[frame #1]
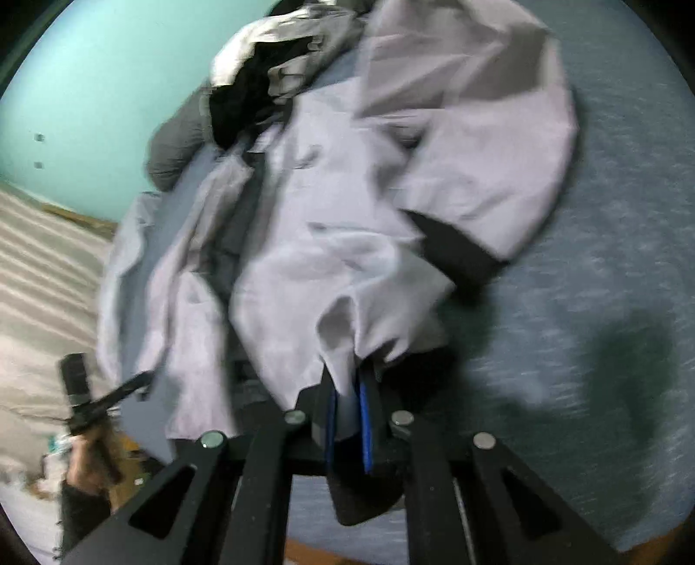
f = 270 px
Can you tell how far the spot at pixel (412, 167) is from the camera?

approximately 20.4 cm

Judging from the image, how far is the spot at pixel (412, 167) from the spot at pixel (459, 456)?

approximately 21.4 cm

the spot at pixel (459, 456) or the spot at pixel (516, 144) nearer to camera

the spot at pixel (459, 456)

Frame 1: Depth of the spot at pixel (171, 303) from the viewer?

approximately 51.5 cm

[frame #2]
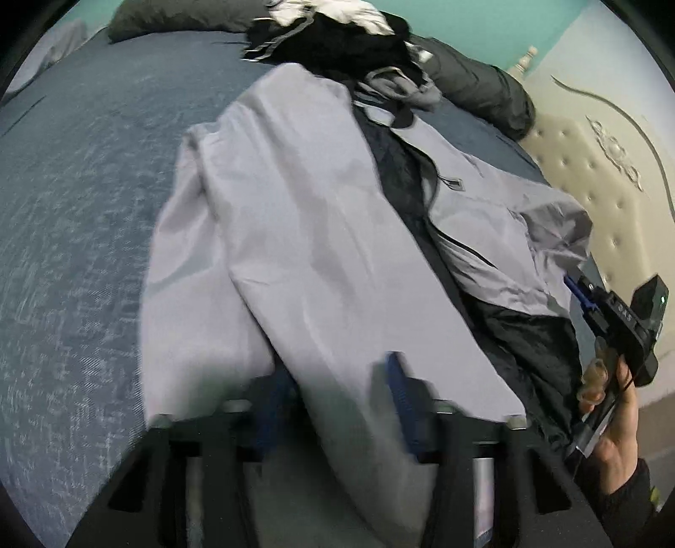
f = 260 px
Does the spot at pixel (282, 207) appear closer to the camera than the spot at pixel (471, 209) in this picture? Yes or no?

yes

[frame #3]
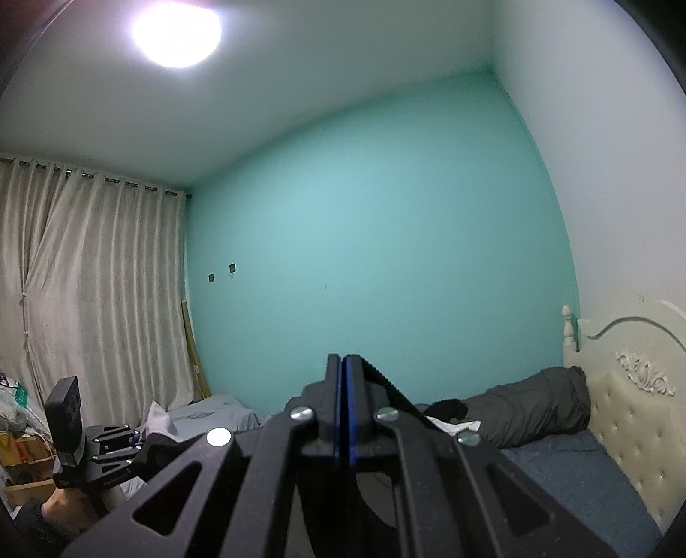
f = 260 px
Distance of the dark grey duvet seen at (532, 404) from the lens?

approximately 86.9 cm

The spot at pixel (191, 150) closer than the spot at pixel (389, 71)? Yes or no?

no

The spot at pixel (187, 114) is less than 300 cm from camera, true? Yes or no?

yes

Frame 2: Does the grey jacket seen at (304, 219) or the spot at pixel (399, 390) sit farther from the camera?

the grey jacket seen at (304, 219)

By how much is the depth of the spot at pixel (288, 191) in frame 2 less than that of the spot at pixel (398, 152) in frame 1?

5.0 cm

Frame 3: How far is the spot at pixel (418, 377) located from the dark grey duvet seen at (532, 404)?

approximately 65.4 cm

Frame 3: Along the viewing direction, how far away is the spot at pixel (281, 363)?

approximately 173.1 cm

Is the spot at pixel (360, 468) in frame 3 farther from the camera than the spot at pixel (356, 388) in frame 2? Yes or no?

no

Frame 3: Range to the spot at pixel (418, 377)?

approximately 136.4 cm

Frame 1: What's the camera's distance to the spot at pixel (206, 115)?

approximately 51.5 cm

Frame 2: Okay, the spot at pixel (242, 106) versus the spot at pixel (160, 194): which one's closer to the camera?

the spot at pixel (160, 194)

